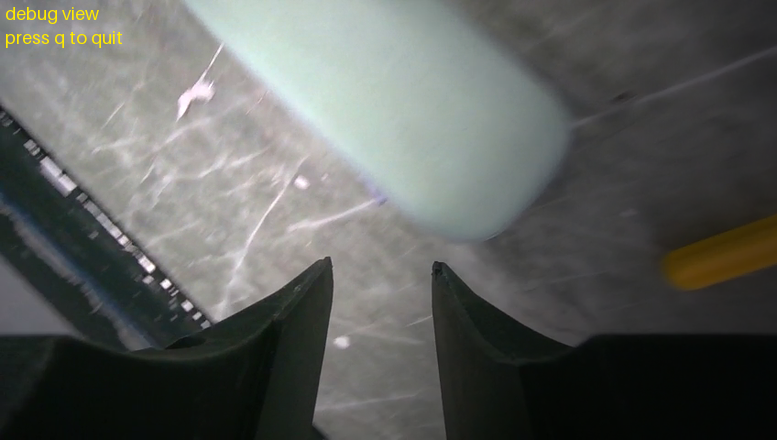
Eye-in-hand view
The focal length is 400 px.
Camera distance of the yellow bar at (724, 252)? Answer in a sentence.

The depth is 16.7 centimeters.

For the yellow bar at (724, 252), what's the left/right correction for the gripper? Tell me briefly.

Probably 14.6 centimeters to the right.

